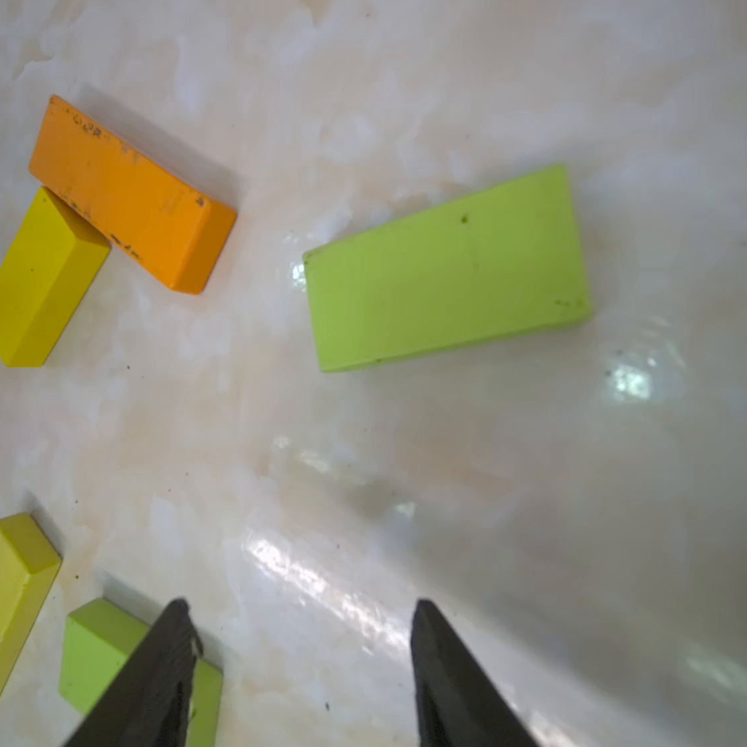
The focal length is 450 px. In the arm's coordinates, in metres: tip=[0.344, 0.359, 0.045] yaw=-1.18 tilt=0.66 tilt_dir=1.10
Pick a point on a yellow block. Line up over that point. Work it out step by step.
Yellow block: at (18, 565)
Where the gripper would land: (363, 582)
Gap right in the picture ≈ -0.135 m
Gap up in the picture ≈ -0.013 m, after correcting for the viewing angle (in raw pixels, the point is above the landing spot)
Picture right, in the arm's axes = (cos(yaw), sin(yaw)) = (cos(-1.18), sin(-1.18)) = (0.381, -0.925)
Picture up, in the arm's axes = (-sin(yaw), cos(yaw)) = (0.925, 0.381)
Move = gap right × picture right + gap up × picture up = -0.135 × (0.381, -0.925) + (-0.013) × (0.925, 0.381) = (-0.063, 0.120) m
Target = tip + move = (0.344, 0.359) + (-0.063, 0.120) = (0.281, 0.479) m
Distance to move = √((-0.063)² + 0.120²) = 0.136 m
Lined up already (within 0.02 m)? 0.136 ≥ 0.02, so no
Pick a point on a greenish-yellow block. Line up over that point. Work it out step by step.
Greenish-yellow block: at (470, 271)
Where the gripper would land: (363, 582)
Gap right in the picture ≈ 0.030 m
Gap up in the picture ≈ 0.074 m
Picture right, in the arm's axes = (cos(yaw), sin(yaw)) = (cos(-1.18), sin(-1.18)) = (0.381, -0.925)
Picture up, in the arm's axes = (-sin(yaw), cos(yaw)) = (0.925, 0.381)
Move = gap right × picture right + gap up × picture up = 0.030 × (0.381, -0.925) + 0.074 × (0.925, 0.381) = (0.080, 0.000) m
Target = tip + move = (0.344, 0.359) + (0.080, 0.000) = (0.424, 0.359) m
Distance to move = √(0.080² + 0.000²) = 0.080 m
Lined up already (within 0.02 m)? 0.080 ≥ 0.02, so no
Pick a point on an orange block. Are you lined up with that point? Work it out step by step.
Orange block: at (169, 224)
Where the gripper would land: (363, 582)
Gap right in the picture ≈ -0.055 m
Gap up in the picture ≈ 0.096 m
Picture right, in the arm's axes = (cos(yaw), sin(yaw)) = (cos(-1.18), sin(-1.18)) = (0.381, -0.925)
Picture up, in the arm's axes = (-sin(yaw), cos(yaw)) = (0.925, 0.381)
Move = gap right × picture right + gap up × picture up = -0.055 × (0.381, -0.925) + 0.096 × (0.925, 0.381) = (0.068, 0.087) m
Target = tip + move = (0.344, 0.359) + (0.068, 0.087) = (0.412, 0.446) m
Distance to move = √(0.068² + 0.087²) = 0.110 m
Lined up (within 0.02 m)? 0.110 ≥ 0.02, so no
